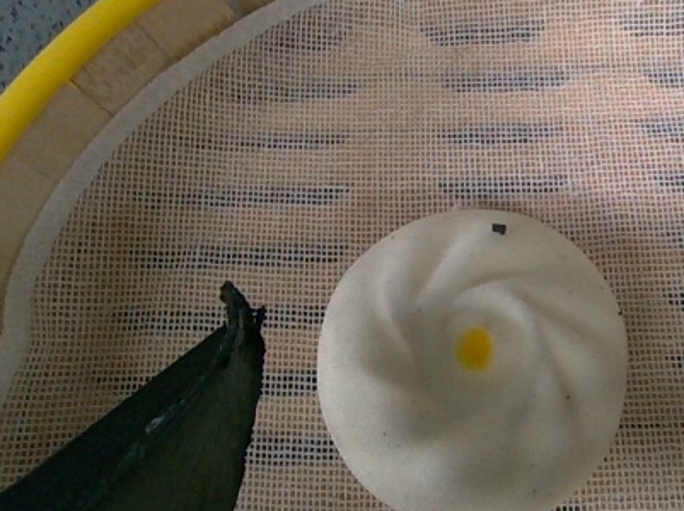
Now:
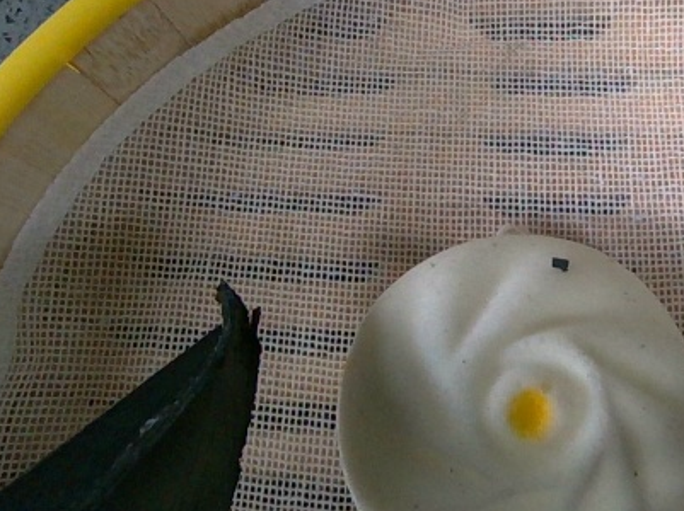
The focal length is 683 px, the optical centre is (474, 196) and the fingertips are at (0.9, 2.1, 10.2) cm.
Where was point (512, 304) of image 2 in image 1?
[459, 262]
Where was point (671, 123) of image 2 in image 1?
[600, 111]
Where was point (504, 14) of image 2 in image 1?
[450, 22]
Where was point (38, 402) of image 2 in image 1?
[51, 381]
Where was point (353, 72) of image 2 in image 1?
[319, 79]
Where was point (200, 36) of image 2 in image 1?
[181, 53]
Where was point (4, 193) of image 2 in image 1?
[16, 196]
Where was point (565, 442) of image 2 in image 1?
[505, 370]
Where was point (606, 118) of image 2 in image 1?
[543, 109]
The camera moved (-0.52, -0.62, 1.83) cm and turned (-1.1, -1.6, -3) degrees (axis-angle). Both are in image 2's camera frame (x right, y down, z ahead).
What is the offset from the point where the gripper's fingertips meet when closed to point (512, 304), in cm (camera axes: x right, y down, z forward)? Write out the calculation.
Same point in image 1: (459, 262)
Lens distortion: small
Corrected for the turn = (459, 262) rotated by (1.1, 1.6, 3) degrees = (475, 248)
Disparity in y = 248 − 304 = -56 px
Pixels from centre = 248 − 196 = 52 px
Depth = (focal length × move down − pixels from centre × move ahead) ÷ disparity = (683 × (-0.62) − 52 × 1.83) ÷ (-56) = (-423.46 − 95.16) ÷ (-56) = -518.62 ÷ (-56) = 9.3 cm
Right of the camera = (x − centre x) × depth ÷ focal length = (512 − 474) × 9.3 ÷ 683 = 0.5 cm
Down from the camera = (y − centre y) × depth ÷ focal length = (304 − 196) × 9.3 ÷ 683 = 1.5 cm
Offset = (right, down, depth) − fingertips = (0.5, 1.5, 9.3) − (0.9, 2.1, 10.2) = (-0.4, -0.6, -0.9) cm
Between the fingers? maybe
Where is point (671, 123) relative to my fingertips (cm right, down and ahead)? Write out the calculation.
Same point in image 1: (600, 111)
Lens distortion: small
Corrected for the turn = (600, 111) rotated by (1.1, 1.6, 3) degrees = (625, 104)
Disparity in x = 625 − 671 = -46 px
Pixels from centre = 625 − 474 = 151 px
Depth = (focal length × move right − pixels from centre × move ahead) ÷ disparity = (683 × (-0.52) − 151 × 1.83) ÷ (-46) = (-355.16 − 276.33) ÷ (-46) = -631.49 ÷ (-46) = 13.7 cm
Right of the camera = (x − centre x) × depth ÷ focal length = (671 − 474) × 13.7 ÷ 683 = 4.0 cm
Down from the camera = (y − centre y) × depth ÷ focal length = (123 − 196) × 13.7 ÷ 683 = -1.5 cm
Offset = (right, down, depth) − fingertips = (4.0, -1.5, 13.7) − (0.9, 2.1, 10.2) = (3.1, -3.6, 3.5) cm
Between the fingers? no
